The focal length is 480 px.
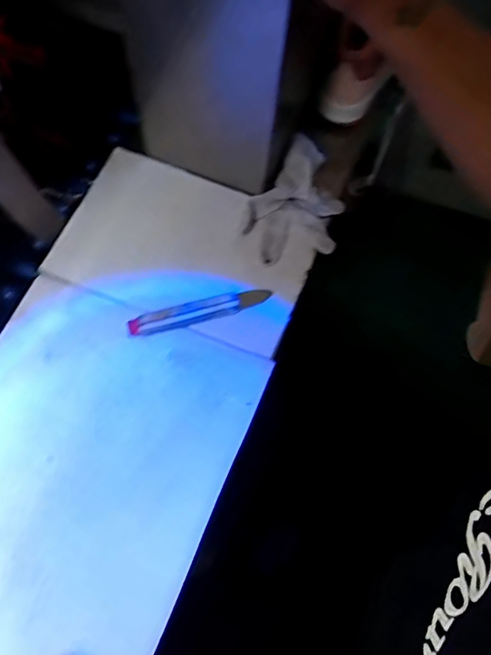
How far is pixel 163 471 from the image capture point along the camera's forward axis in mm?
501

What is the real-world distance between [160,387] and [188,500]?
0.122m

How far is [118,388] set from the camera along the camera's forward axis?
52.3cm

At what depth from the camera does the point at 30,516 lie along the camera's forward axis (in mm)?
475

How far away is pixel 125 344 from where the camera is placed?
53.8 cm

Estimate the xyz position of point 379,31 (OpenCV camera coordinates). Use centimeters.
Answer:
(9.3, -20.6, 33.5)

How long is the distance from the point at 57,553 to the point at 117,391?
165 mm

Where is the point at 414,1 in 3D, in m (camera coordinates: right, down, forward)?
(0.117, -0.226, 0.334)

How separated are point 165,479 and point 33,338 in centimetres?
21.5

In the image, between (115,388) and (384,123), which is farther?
(384,123)

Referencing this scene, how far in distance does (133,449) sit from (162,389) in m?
0.070

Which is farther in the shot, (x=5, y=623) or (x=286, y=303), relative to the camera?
(x=286, y=303)

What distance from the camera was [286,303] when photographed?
1.858 ft

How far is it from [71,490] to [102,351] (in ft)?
0.483

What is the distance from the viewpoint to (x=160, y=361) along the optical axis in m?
0.540

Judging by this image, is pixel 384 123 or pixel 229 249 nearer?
pixel 229 249

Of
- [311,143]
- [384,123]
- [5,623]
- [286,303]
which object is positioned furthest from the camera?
[384,123]

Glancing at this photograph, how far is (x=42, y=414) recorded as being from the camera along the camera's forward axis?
50.7cm

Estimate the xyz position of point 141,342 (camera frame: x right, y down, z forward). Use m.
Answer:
(-0.116, 0.017, 0.541)

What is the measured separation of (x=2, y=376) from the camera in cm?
52.0

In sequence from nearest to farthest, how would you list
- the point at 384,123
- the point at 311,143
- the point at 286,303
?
the point at 286,303
the point at 311,143
the point at 384,123

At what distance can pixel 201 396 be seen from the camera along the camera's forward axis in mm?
536
